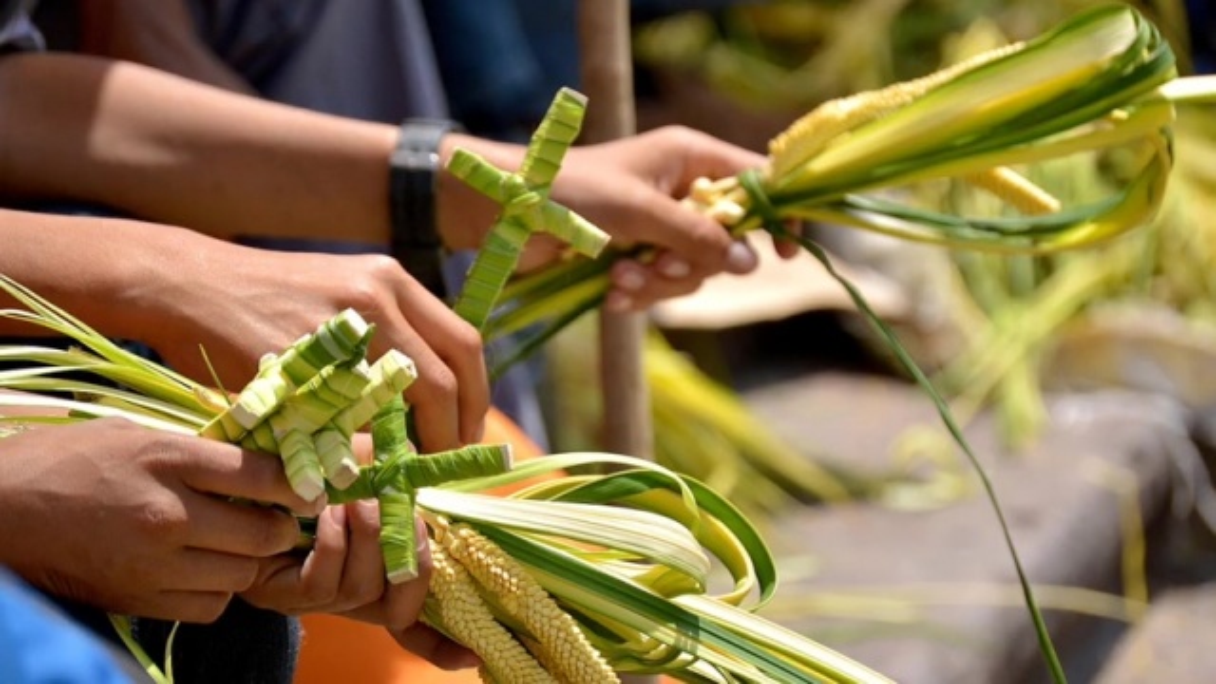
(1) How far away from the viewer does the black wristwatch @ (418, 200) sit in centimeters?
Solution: 96.4
